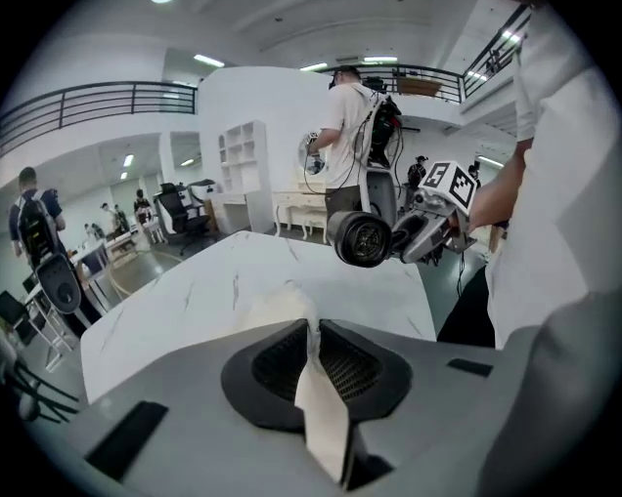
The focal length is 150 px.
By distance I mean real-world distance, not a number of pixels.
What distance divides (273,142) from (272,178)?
626 mm

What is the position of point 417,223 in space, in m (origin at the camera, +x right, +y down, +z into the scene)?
(0.207, -0.050, 0.250)

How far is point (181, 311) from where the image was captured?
0.245 meters

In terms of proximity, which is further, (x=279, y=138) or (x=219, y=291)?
(x=279, y=138)

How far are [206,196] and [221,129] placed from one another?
147.7 cm

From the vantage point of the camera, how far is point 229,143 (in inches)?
85.11

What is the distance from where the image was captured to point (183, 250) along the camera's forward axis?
2.070m

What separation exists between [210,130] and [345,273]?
161.27 inches

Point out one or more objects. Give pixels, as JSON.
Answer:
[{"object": "limp cloth bag", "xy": [324, 413]}]

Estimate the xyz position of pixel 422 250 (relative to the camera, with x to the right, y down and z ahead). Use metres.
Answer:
(0.178, 0.003, 0.204)

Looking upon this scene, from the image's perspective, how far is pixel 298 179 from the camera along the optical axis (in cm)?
223.4

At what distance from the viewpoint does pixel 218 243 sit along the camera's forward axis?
0.526 meters

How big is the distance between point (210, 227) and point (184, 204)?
0.708m

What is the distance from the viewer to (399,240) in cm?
24.1

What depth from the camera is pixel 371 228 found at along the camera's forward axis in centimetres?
16.4

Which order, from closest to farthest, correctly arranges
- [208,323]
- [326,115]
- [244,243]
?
[208,323] < [244,243] < [326,115]

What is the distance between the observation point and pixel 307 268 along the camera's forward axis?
397mm

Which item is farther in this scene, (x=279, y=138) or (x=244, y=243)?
(x=279, y=138)
